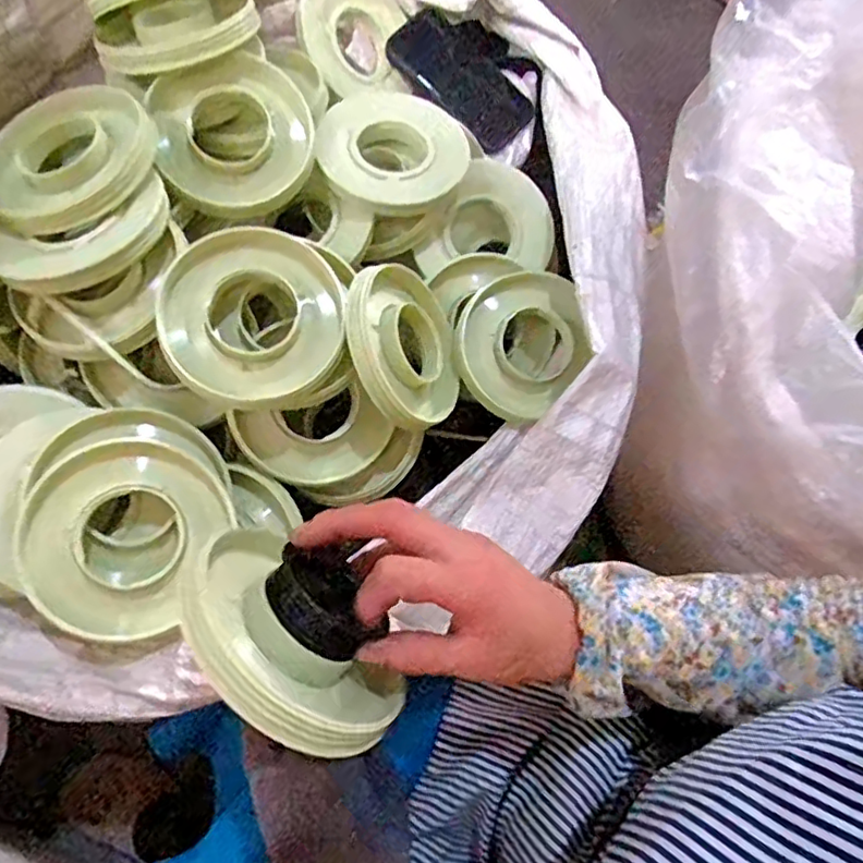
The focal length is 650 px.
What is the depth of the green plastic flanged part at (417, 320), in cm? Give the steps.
Opposite edges: (371, 265), (435, 425)
Actual size ≈ 13.6 cm
Apparent size = √((435 - 371)² + (425 - 265)²) = 172 px
Depth = focal length · actual size / apparent size = 650 · 13.6 / 172 = 51.4 cm
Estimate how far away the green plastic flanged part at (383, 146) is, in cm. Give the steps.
Opposite edges: (315, 155), (472, 156)
Actual size ≈ 13.8 cm
Apparent size = √((472 - 315)² + (156 - 155)²) = 157 px
Depth = focal length · actual size / apparent size = 650 · 13.8 / 157 = 57.1 cm
